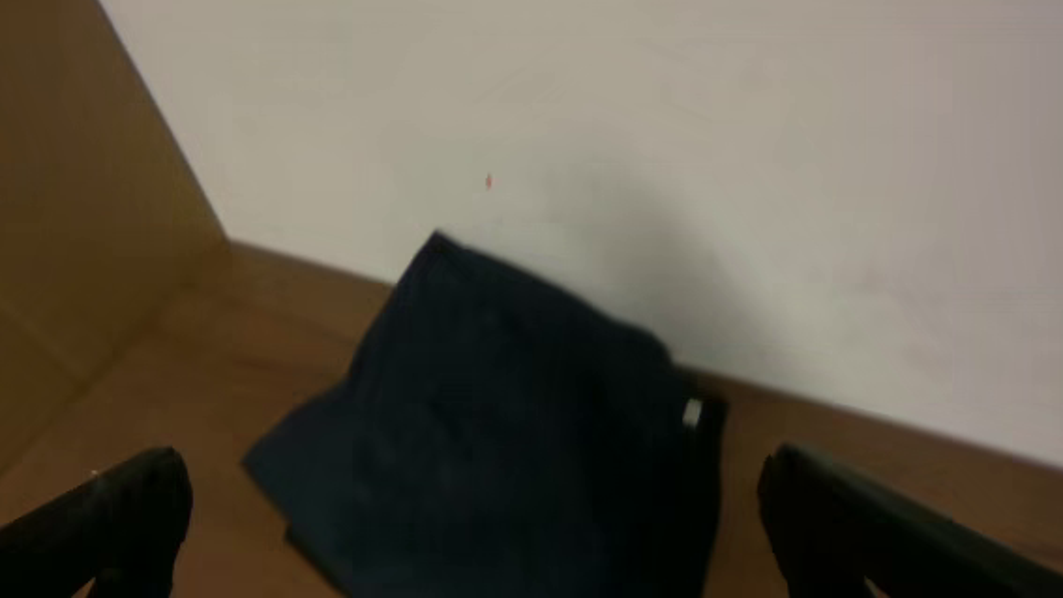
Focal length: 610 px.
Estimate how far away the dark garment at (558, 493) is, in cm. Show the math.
Actual span ≈ 28.9 cm
Endpoints: (339, 384), (705, 567)
Apparent span = √((705 − 339)² + (567 − 384)²) = 409 px
Distance from the camera = focal length × actual span / apparent span = 610 × 28.9 / 409 = 43.1 cm
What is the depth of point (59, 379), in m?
0.559
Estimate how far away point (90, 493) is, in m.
0.074
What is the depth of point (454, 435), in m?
0.439
